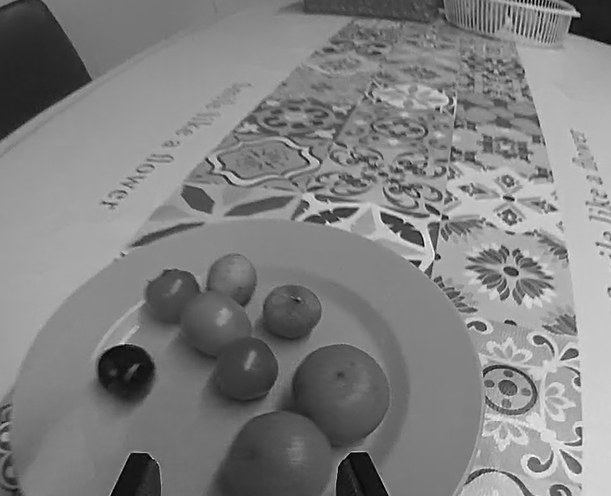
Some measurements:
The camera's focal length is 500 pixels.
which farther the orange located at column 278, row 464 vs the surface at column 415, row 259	The surface at column 415, row 259
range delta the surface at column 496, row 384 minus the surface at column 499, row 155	-7.4 in
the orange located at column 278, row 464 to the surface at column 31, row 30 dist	44.4 in
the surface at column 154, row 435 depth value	7.9 in
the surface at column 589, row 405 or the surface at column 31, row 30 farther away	The surface at column 31, row 30
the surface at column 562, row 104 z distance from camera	20.9 in
